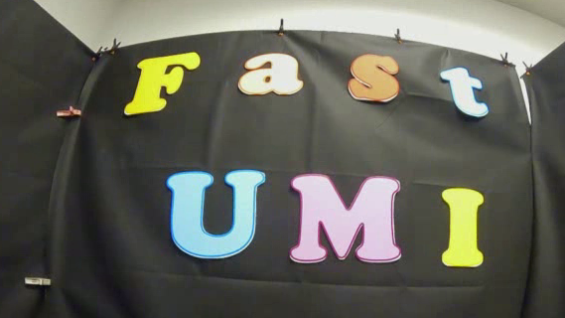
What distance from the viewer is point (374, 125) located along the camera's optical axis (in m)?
1.129

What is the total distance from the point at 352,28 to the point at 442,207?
3.201ft

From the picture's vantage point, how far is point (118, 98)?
3.920 ft

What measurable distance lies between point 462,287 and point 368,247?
1.236ft

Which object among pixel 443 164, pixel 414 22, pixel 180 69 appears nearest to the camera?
pixel 443 164

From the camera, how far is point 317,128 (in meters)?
1.117

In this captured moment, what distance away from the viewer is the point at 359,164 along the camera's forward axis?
41.89 inches

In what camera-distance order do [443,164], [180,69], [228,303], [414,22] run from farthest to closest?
[414,22]
[180,69]
[443,164]
[228,303]

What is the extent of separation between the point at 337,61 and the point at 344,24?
303 millimetres

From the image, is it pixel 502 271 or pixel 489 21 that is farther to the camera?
pixel 489 21

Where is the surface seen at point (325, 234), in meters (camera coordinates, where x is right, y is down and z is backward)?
(0.130, 0.261, -0.964)

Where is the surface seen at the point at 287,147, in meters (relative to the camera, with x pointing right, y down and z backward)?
(0.015, -0.045, -1.086)

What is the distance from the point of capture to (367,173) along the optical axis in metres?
1.052

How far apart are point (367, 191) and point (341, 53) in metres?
0.673

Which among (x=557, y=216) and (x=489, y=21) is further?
(x=489, y=21)

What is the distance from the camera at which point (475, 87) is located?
121.1 centimetres

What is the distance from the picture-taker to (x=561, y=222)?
0.847m

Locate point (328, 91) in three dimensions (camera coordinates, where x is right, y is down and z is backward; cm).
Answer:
(15.8, -29.1, -118.2)

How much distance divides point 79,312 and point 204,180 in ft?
2.268

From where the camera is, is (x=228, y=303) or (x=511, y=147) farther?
(x=511, y=147)

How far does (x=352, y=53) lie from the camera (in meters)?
1.270

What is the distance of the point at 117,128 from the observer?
1132 mm

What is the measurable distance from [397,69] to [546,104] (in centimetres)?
66.8
